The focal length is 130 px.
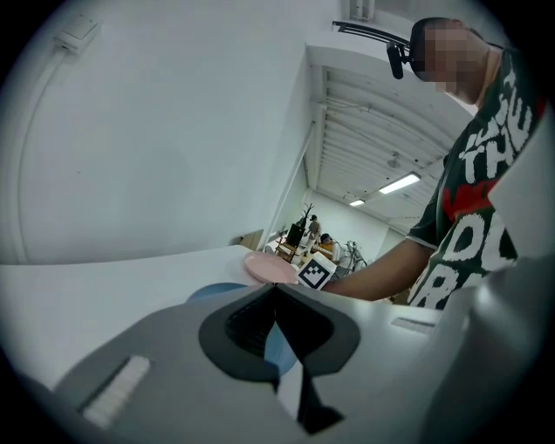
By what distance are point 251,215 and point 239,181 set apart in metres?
0.40

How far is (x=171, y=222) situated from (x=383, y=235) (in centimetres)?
594.9

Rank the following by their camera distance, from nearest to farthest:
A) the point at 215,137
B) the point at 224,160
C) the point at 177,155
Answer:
the point at 177,155 < the point at 215,137 < the point at 224,160

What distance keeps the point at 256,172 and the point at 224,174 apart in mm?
321

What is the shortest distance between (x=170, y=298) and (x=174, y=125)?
47.8 cm

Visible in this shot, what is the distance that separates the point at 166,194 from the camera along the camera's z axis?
36.2 cm

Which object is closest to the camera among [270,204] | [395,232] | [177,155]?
[177,155]

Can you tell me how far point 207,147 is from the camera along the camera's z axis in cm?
43.6

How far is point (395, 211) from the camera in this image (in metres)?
3.46

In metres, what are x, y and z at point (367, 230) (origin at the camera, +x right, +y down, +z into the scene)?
(3.408, 0.333, 4.397)

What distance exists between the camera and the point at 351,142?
1.87 metres

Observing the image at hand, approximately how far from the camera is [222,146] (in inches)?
19.65

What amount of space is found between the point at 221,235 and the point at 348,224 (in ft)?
15.69

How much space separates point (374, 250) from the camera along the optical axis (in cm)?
436.7

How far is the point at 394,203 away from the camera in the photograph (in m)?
3.04

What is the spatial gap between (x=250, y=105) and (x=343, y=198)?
172.78 inches

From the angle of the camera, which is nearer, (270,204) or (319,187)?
(270,204)

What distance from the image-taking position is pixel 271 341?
222 mm

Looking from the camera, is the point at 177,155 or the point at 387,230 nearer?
the point at 177,155

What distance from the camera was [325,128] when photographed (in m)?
1.83

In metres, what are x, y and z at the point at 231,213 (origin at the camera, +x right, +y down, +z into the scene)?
(-0.287, -0.055, 0.797)

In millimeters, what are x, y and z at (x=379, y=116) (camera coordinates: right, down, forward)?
(1235, -1285, 1094)

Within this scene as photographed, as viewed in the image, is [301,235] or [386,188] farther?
[301,235]
